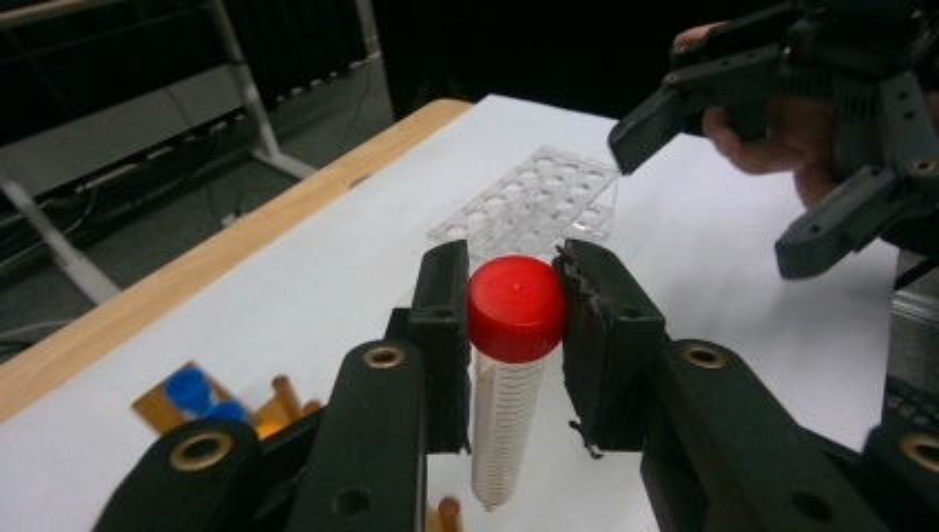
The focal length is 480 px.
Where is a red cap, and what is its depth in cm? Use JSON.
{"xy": [517, 293], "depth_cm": 8.7}
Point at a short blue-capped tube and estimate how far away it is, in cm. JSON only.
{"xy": [187, 386], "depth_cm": 20.8}
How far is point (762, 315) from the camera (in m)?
0.365
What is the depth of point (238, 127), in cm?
219.3
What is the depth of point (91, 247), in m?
1.585
